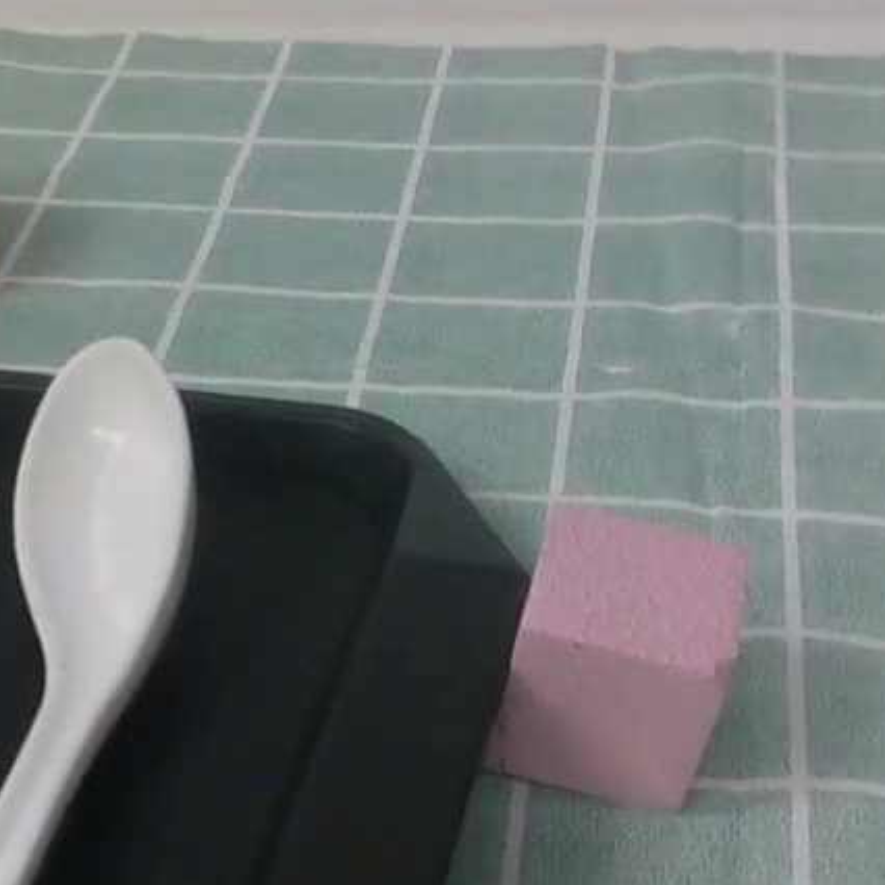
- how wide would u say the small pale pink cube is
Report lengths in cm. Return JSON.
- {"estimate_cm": 3.2}
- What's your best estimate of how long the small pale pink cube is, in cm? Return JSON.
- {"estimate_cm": 4.6}
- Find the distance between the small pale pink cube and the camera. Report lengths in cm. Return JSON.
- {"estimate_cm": 29.0}
